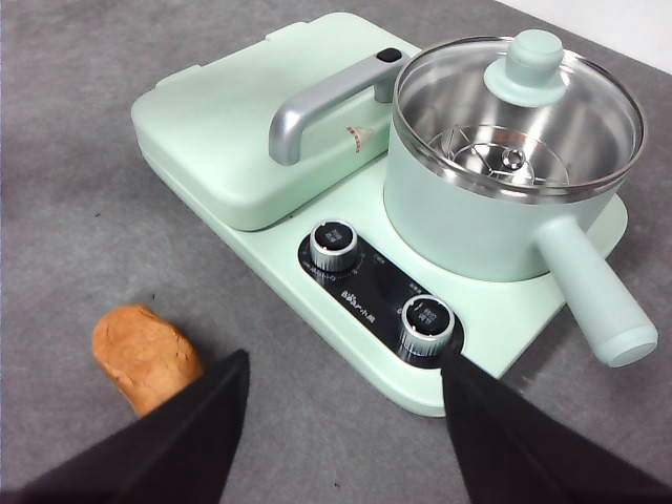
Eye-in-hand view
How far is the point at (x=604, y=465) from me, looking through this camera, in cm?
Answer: Approximately 7.1 cm.
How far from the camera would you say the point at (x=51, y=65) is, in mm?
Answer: Approximately 576 mm.
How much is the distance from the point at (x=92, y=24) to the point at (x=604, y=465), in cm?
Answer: Approximately 75.7 cm.
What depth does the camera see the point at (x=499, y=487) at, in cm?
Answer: Approximately 8.7 cm.
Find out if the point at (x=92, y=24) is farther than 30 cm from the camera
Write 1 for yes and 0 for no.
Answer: 1
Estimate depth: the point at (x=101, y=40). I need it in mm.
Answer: Approximately 612 mm.
